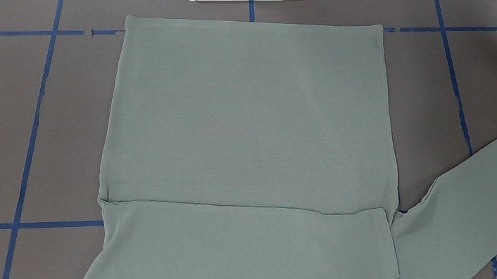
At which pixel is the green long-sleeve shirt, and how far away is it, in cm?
(258, 246), 80.8 cm
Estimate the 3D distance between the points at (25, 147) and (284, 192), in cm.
47.3
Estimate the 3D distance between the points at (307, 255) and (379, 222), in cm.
13.4
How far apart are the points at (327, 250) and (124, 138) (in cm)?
41.5
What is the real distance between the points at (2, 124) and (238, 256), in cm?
49.9
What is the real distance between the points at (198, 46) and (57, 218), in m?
0.416
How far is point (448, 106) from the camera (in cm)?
94.5
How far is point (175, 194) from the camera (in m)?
0.842
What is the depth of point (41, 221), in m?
0.815
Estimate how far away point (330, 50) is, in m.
0.982
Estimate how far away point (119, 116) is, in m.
0.900
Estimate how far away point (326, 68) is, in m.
0.963
